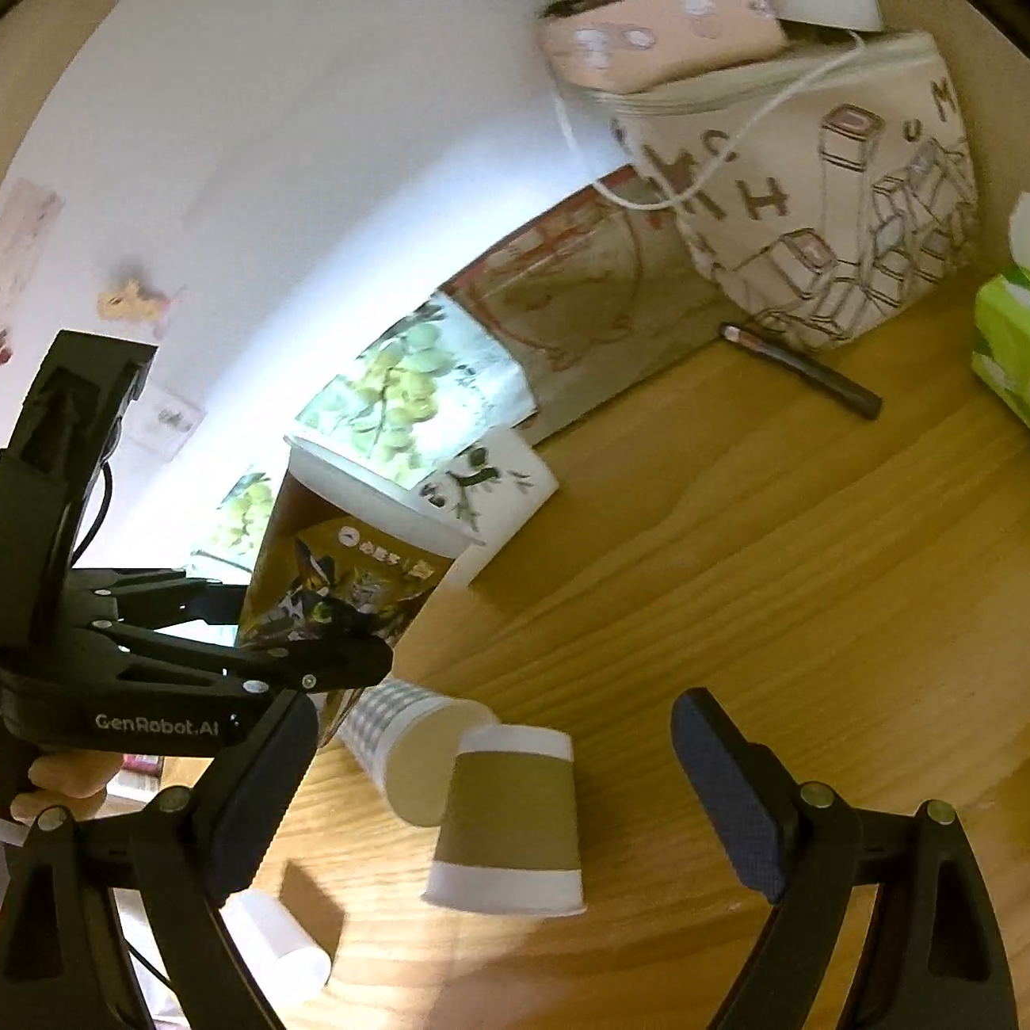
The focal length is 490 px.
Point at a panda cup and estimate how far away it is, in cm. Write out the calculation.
Location: (489, 492)
Opposite edges: (446, 464), (512, 537)
Size in the image = sqrt((512 - 446)^2 + (537 - 464)^2) = 98 px
Actual size ≈ 5.6 cm
Depth = focal length * actual size / size in the image = 490 * 5.6 / 98 = 28.0 cm
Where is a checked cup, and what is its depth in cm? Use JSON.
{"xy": [402, 738], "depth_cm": 20.9}
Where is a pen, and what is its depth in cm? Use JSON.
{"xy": [798, 369], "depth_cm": 21.6}
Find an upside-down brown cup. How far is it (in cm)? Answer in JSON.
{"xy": [509, 825], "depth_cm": 17.3}
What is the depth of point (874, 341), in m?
0.195
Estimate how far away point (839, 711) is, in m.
0.159
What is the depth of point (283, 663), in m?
0.148
